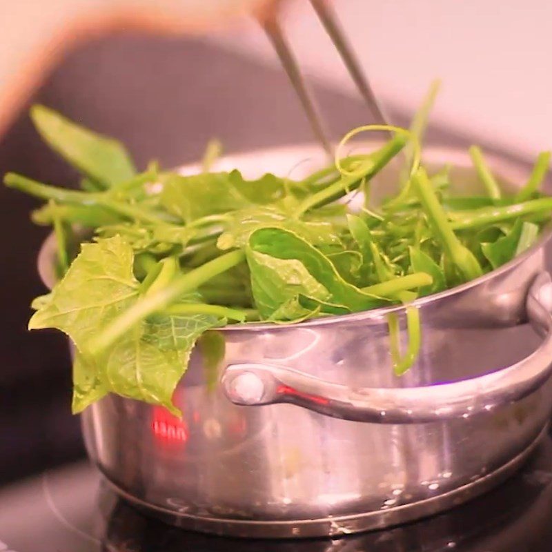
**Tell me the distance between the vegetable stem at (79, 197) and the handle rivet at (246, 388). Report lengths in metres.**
It's about 0.192 metres.

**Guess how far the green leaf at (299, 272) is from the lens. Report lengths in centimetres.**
49.3 centimetres, roughly.

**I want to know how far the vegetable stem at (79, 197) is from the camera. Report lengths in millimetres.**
That's 630 millimetres.

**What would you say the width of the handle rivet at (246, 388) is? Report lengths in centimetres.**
My estimate is 1.3 centimetres.

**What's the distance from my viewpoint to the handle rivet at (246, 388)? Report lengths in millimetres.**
The handle rivet at (246, 388) sits about 475 millimetres away.

